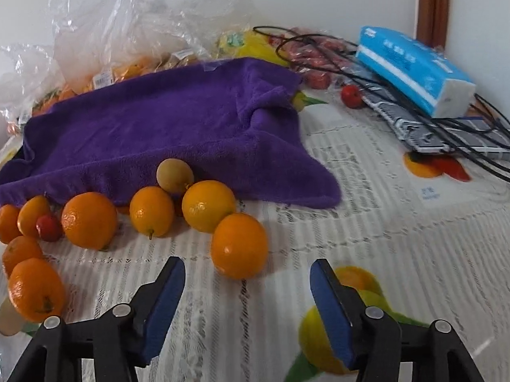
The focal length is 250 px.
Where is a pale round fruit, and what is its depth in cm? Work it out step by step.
Position in the image: (175, 176)
Edges: (162, 188), (186, 163)
Span in pixels = sqrt((186 - 162)^2 + (188 - 163)^2) = 35 px
True span: about 2.3 cm
Distance = focal length * true span / span in pixels = 250 * 2.3 / 35 = 16.4 cm
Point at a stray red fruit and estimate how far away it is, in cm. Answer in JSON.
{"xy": [49, 229], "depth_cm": 15.7}
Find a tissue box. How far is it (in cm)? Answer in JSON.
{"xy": [430, 80], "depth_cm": 19.0}
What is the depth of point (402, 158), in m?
0.184
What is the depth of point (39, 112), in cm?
33.5
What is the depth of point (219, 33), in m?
0.319
